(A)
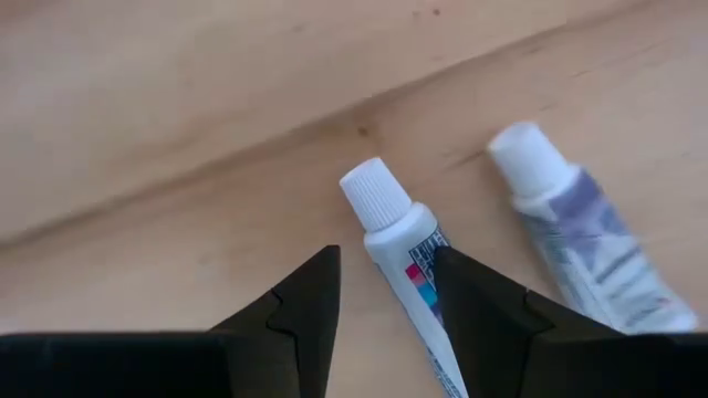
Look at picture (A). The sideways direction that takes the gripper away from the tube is left.
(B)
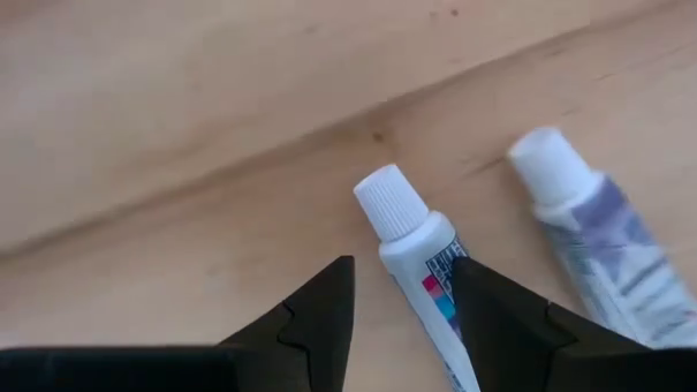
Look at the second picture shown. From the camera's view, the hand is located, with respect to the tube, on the left.
